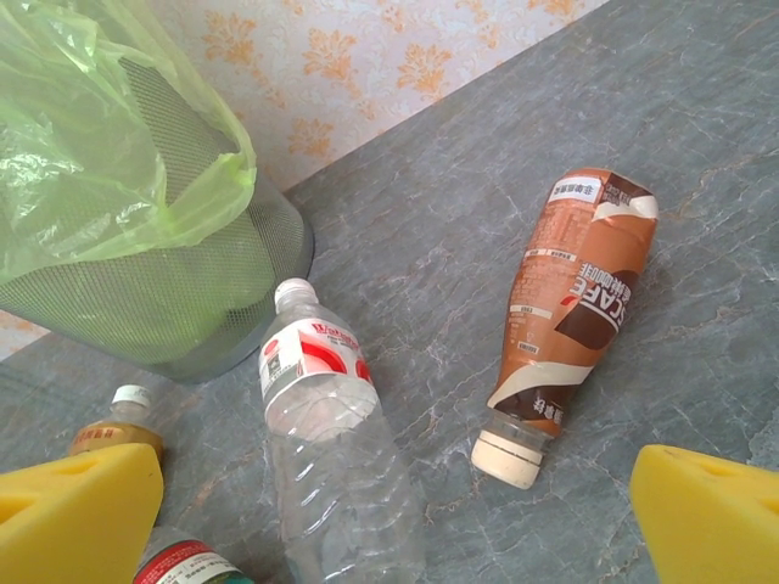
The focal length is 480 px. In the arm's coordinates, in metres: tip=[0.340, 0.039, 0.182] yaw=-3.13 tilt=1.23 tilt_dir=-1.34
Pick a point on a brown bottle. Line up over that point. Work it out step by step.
Brown bottle: at (575, 293)
Going straight down, the gripper lands: below the image
Offset right in the image ≈ 0.032 m
Offset up in the image ≈ 0.113 m
Image right, in the arm's axes = (cos(yaw), sin(yaw)) = (cos(-3.13), sin(-3.13)) = (-1.000, -0.012)
Image up, in the arm's axes = (-sin(yaw), cos(yaw)) = (0.012, -1.000)
Move = offset right × image right + offset up × image up = 0.032 × (-1.000, -0.012) + 0.113 × (0.012, -1.000) = (-0.031, -0.113) m
New position = tip + move = (0.340, 0.039) + (-0.031, -0.113) = (0.309, -0.074) m
Length of the move = √((-0.031)² + (-0.113)²) = 0.117 m
Lined up before moving (within 0.02 m)? 0.117 ≥ 0.02, so no
